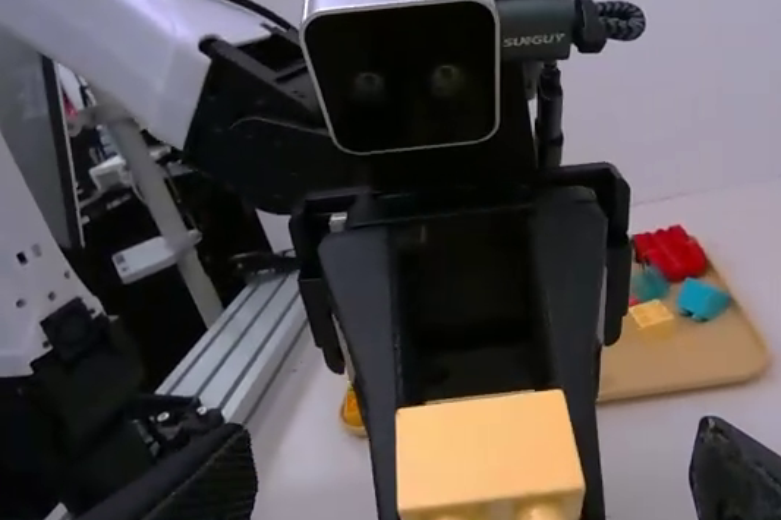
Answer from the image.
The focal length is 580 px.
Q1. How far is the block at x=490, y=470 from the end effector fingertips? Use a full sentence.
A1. The block at x=490, y=470 lies roughly 0.6 cm from the fingertips.

